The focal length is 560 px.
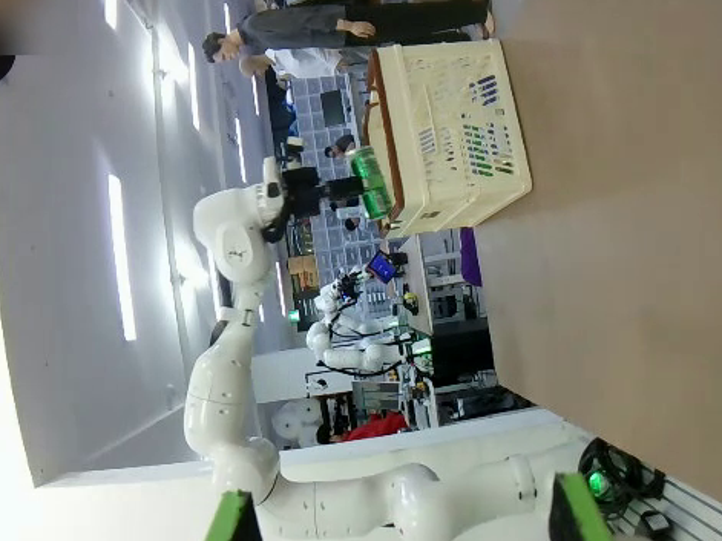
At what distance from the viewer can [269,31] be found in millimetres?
2431

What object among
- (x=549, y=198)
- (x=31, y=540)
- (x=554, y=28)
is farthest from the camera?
(x=31, y=540)

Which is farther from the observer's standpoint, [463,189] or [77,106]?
[77,106]

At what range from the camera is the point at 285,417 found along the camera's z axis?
4.799 m

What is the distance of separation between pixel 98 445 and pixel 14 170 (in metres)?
1.333

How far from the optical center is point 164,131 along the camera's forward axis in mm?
3891

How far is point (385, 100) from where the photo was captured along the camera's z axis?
791 mm

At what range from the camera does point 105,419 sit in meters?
2.462

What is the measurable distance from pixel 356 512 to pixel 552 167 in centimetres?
69.6

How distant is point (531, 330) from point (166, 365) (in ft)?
9.572

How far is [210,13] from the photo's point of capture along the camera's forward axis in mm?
5161

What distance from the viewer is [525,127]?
783mm

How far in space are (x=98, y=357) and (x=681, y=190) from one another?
2.695 m

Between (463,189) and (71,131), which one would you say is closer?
(463,189)

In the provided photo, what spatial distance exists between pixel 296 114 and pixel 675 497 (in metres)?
5.447

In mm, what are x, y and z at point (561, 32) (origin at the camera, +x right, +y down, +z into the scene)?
(239, -290, 596)

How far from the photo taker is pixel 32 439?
186.8 cm

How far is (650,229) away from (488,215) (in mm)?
527

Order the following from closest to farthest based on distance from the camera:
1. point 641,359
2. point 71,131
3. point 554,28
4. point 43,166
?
point 641,359 < point 554,28 < point 43,166 < point 71,131

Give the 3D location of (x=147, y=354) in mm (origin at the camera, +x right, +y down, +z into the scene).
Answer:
(-1274, 487, 3106)

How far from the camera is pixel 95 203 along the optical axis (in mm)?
2775

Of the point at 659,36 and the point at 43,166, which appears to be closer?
the point at 659,36

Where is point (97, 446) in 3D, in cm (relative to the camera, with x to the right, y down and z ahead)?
(-126.2, 81.7, 233.0)
